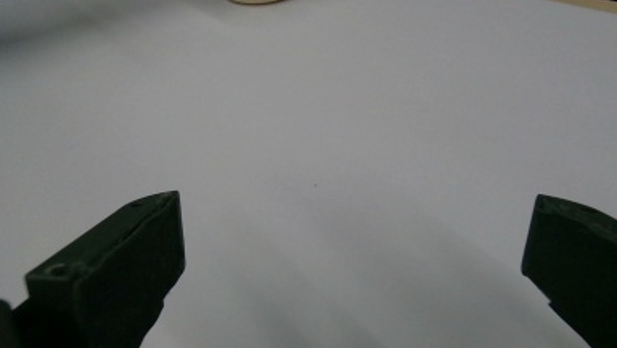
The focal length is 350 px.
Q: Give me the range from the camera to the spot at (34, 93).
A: About 29.7 centimeters
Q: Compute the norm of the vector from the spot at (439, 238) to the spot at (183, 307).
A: About 12.5 centimeters
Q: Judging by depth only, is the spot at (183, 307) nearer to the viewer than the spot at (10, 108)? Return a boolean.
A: True
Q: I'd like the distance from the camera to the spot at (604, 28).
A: About 29.1 centimeters
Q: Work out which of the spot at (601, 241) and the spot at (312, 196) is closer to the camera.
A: The spot at (601, 241)
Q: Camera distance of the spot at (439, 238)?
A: About 17.0 centimeters
